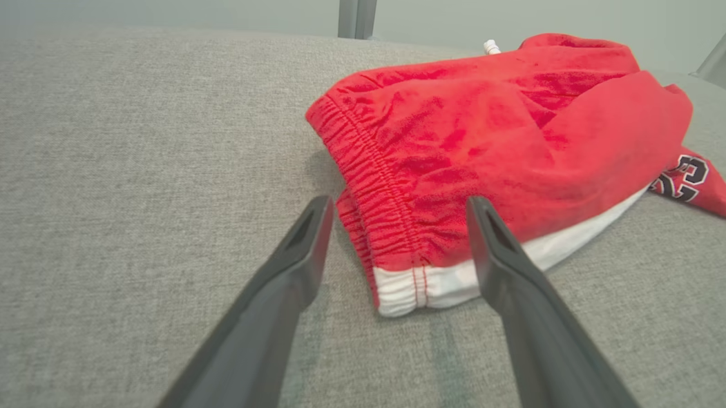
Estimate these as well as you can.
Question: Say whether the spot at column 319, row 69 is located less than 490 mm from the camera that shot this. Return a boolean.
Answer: true

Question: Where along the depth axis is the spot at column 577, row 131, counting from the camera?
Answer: I'd say 150 mm.

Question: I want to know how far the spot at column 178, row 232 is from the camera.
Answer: I'd say 143 mm.

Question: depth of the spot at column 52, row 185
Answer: About 151 mm from the camera.

